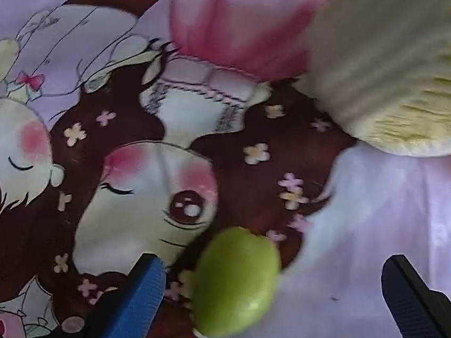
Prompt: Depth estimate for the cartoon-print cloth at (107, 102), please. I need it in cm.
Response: 18 cm from the camera.

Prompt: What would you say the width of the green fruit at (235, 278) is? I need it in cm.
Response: Best guess: 4 cm.

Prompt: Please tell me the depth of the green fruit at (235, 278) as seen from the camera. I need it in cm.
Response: 13 cm or so.

